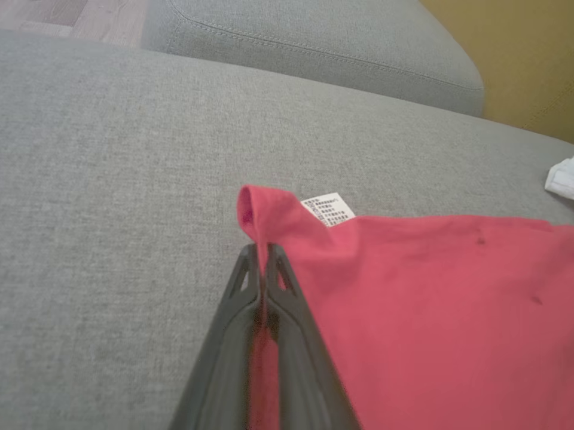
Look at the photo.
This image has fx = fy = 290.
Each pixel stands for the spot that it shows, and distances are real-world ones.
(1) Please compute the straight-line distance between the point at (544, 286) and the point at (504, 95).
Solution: ~21.1 in
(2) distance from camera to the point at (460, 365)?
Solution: ~4.6 in
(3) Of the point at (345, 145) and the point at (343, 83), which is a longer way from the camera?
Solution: The point at (343, 83)
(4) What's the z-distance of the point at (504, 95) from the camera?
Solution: ~21.9 in
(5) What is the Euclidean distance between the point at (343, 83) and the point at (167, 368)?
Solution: ~16.5 in
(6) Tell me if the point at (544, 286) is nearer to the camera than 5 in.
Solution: No
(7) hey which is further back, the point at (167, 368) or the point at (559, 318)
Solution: The point at (559, 318)
